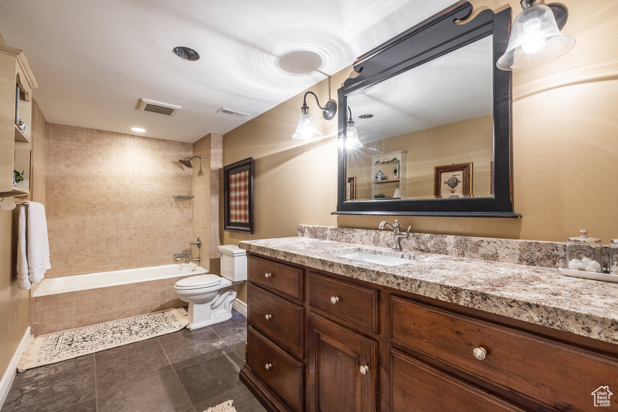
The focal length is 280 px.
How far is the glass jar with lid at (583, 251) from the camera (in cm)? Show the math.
Edges: (583, 229), (583, 271)
Physical span ≈ 14.4 cm
Apparent span = 271 − 229 = 42 px
Distance = focal length × physical span / apparent span = 280 × 14.4 / 42 = 96.0 cm
